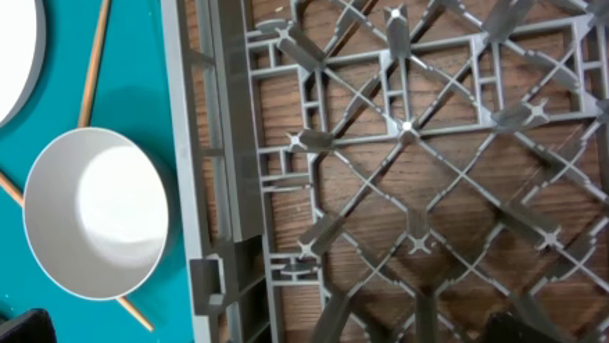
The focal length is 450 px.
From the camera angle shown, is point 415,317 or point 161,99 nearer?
point 415,317

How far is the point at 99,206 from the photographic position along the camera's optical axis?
0.344m

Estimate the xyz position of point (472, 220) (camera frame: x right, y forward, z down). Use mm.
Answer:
(103, 288, 30)

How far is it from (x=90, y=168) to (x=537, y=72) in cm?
31.4

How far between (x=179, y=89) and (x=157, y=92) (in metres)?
0.124

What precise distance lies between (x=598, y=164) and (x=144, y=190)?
296mm

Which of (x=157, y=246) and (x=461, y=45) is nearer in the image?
(x=461, y=45)

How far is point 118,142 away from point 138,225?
0.221ft

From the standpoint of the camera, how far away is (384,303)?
11.89 inches

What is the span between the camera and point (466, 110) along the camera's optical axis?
285 mm

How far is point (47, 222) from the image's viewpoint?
0.320m

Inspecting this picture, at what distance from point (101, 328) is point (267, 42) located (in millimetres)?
262

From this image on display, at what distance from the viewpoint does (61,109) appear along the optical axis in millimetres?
355

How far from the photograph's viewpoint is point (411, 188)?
29.6 centimetres

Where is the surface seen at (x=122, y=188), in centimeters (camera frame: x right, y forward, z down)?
(-14.2, 33.9, 1.3)

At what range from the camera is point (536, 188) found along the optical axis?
0.884 feet

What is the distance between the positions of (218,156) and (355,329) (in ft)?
0.495

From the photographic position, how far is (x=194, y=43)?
0.889 ft

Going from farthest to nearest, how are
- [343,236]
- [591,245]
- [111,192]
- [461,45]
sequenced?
1. [111,192]
2. [343,236]
3. [461,45]
4. [591,245]

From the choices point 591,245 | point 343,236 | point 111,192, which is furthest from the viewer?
point 111,192

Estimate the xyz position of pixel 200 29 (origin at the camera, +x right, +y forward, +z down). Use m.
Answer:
(-0.062, 0.261, -0.084)

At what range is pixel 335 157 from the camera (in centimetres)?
30.5
